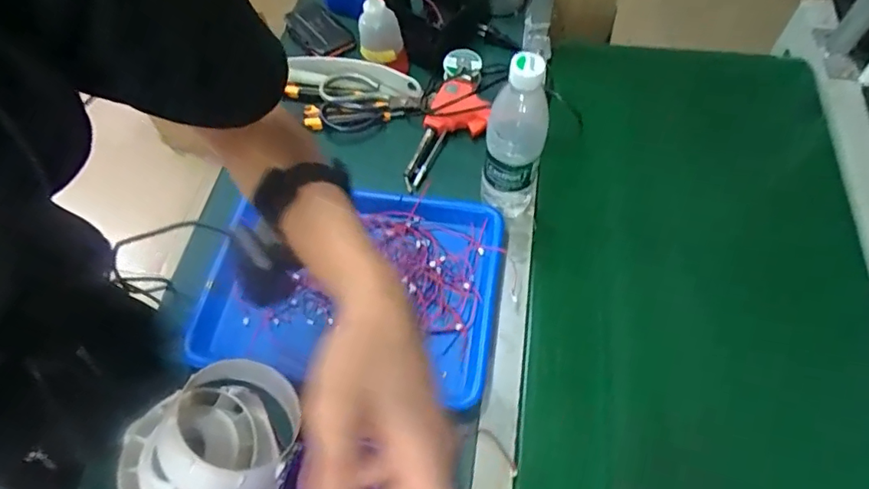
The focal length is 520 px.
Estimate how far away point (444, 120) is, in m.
0.712
